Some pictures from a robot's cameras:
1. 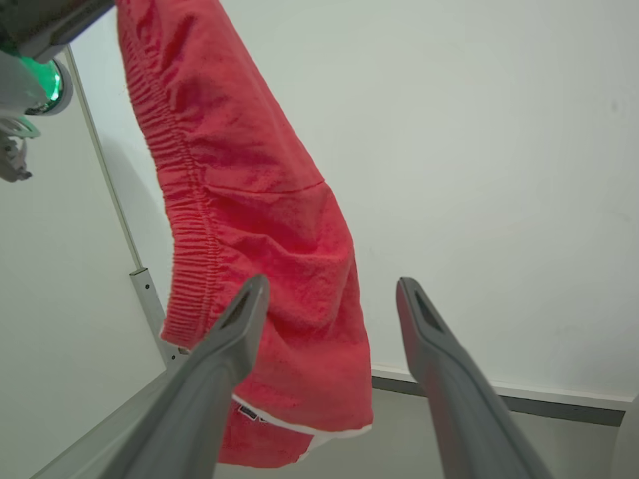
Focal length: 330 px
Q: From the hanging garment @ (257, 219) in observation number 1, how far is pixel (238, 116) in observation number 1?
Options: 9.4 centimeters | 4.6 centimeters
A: 4.6 centimeters
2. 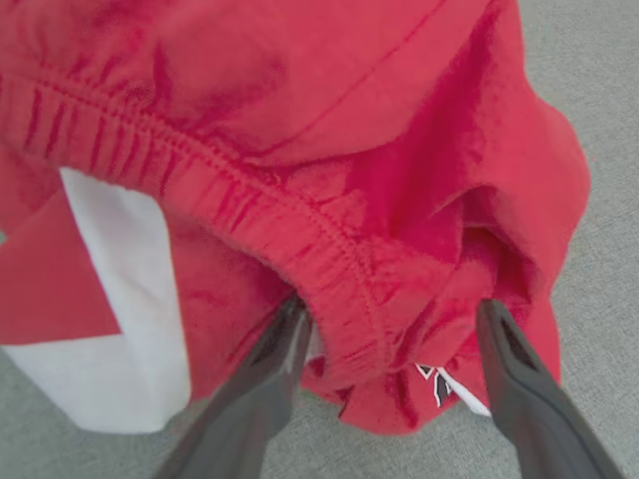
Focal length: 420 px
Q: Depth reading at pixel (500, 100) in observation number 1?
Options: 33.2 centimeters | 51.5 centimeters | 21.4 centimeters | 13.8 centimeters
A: 51.5 centimeters
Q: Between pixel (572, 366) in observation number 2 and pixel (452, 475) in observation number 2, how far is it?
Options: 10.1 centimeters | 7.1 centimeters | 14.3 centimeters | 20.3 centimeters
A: 7.1 centimeters
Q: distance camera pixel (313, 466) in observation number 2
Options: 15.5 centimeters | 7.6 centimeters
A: 15.5 centimeters
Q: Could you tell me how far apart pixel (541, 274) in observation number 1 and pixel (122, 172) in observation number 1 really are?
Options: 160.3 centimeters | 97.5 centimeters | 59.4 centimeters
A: 97.5 centimeters
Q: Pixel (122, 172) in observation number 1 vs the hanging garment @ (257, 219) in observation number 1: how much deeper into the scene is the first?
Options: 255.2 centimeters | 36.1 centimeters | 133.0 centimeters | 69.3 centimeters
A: 69.3 centimeters
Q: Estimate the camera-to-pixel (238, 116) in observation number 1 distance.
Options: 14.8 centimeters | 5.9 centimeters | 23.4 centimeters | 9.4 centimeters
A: 14.8 centimeters
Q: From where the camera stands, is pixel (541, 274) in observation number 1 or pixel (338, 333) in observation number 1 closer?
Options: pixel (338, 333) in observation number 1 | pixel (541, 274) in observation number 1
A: pixel (338, 333) in observation number 1
